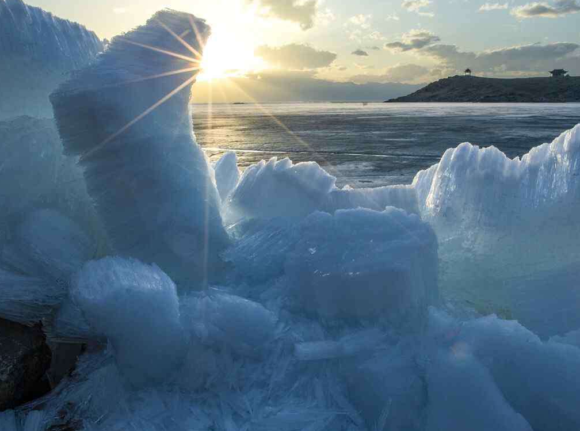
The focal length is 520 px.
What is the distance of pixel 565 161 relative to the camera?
5.53ft

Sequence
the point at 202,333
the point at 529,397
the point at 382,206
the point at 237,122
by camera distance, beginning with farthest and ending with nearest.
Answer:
the point at 237,122 → the point at 382,206 → the point at 202,333 → the point at 529,397

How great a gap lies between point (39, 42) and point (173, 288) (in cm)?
106

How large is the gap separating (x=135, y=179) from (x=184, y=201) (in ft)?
0.56

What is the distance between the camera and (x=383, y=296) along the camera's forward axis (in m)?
1.49

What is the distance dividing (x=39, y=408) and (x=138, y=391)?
291 mm

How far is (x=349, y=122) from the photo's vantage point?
1627cm

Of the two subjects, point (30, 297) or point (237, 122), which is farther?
point (237, 122)

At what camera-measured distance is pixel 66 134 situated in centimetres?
161

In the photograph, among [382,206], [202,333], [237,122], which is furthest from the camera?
[237,122]

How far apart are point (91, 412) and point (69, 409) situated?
0.07 metres

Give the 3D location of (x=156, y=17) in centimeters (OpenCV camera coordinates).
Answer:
(-41, -61, 166)

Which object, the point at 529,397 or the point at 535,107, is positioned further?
the point at 535,107

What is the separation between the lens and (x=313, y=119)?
19.4 m

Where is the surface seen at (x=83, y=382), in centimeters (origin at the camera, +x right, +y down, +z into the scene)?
(-60, 49, 153)

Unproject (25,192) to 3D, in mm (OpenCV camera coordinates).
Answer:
(-864, -71, 1760)

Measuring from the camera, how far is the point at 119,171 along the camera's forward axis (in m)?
1.67

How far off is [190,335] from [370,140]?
8.67 metres

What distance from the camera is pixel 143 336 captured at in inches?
55.6

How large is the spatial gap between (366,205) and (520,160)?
593mm

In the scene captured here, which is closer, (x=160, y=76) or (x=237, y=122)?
(x=160, y=76)

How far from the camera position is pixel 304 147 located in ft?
29.8

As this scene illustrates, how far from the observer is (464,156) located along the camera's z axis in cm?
190
